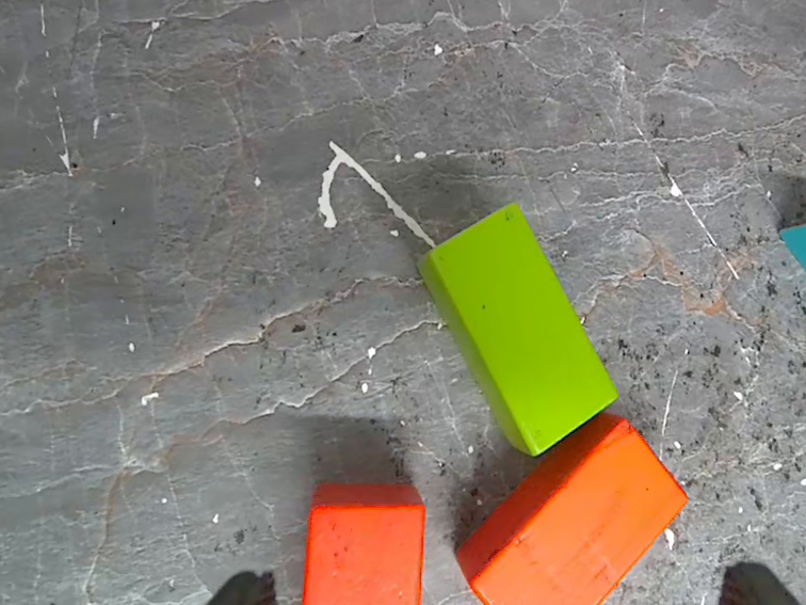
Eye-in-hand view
Input: need distance the orange block at <361, 585> to the green block at <496, 287>
Don't use digits.
Output: eight centimetres
Input: Tell me the actual length of the green block at <496, 287>. Don't use digits.
Output: six centimetres
Input: To grasp the green block at <496, 287>, what opening width is needed? Don't use digits.
Output: three centimetres
